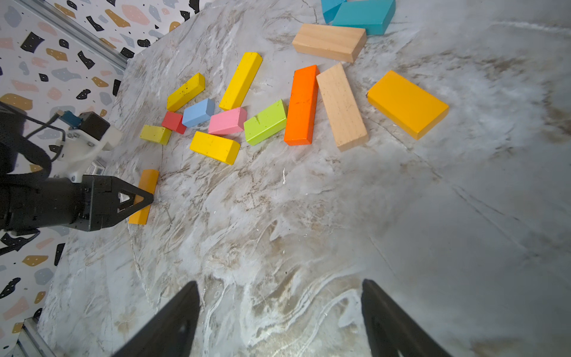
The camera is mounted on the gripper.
Before I go further, how long is the orange bar at (298,135)? Reply in plain English.
Somewhere around 0.09 m.

In this image, which is closer: the orange bar at (298,135) or the yellow bar at (250,62)? Reply in plain English.
I'd say the orange bar.

Planning a pinch grasp: is the orange bar at (298,135) narrower than the 0.02 m finger gap?
nope

